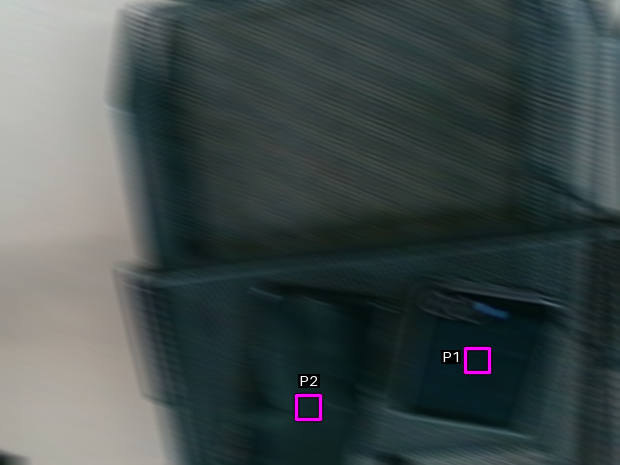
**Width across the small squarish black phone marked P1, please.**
I'd estimate 6.9 cm.

